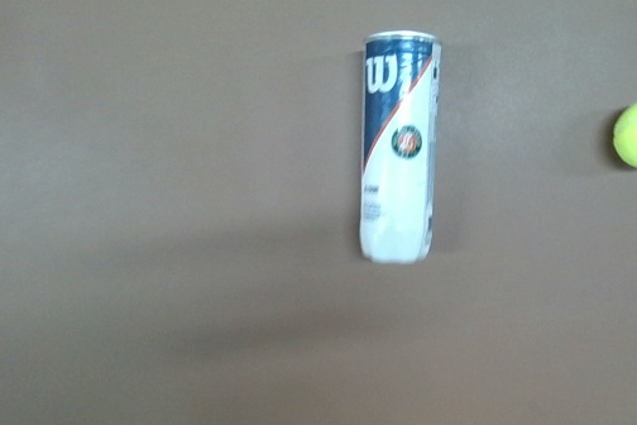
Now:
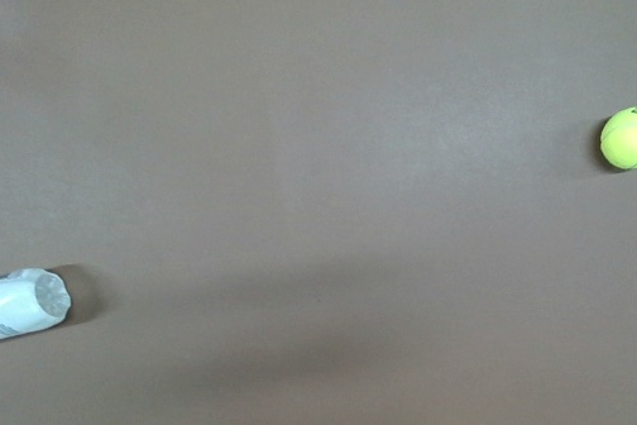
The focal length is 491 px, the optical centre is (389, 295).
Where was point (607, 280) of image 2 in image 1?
[611, 287]
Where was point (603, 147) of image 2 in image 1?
[616, 142]
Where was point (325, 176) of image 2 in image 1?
[305, 165]
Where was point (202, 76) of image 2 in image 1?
[167, 47]
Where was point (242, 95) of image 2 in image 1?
[212, 71]
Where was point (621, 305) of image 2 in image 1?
[625, 315]
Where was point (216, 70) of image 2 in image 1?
[183, 40]
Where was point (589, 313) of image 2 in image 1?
[590, 322]
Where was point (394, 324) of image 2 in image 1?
[379, 328]
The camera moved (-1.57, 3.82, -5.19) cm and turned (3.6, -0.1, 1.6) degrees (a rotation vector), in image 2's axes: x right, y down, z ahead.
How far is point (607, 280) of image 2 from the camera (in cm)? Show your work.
Same point in image 1: (611, 287)
Lens distortion: small
Without the rotation = (611, 287) rotated by (-3.6, 0.1, -1.6) degrees = (612, 312)
Shift in y = 312 - 280 = 32 px
Pixels from centre = 312 - 295 = 17 px
Depth = (focal length * move down - pixels from centre * move ahead) / shift = (491 * 3.82 - 17 * (-5.19)) / 32 = (1875.62 - (-88.23)) / 32 = 1963.85 / 32 = 61.4 cm
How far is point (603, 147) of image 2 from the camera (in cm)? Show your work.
Same point in image 1: (616, 142)
Lens distortion: small
Without the rotation = (616, 142) rotated by (-3.6, 0.1, -1.6) degrees = (609, 169)
Shift in y = 169 - 147 = 22 px
Pixels from centre = 169 - 295 = -126 px
Depth = (focal length * move down - pixels from centre * move ahead) / shift = (491 * 3.82 - (-126) * (-5.19)) / 22 = (1875.62 - 653.94) / 22 = 1221.68 / 22 = 55.5 cm
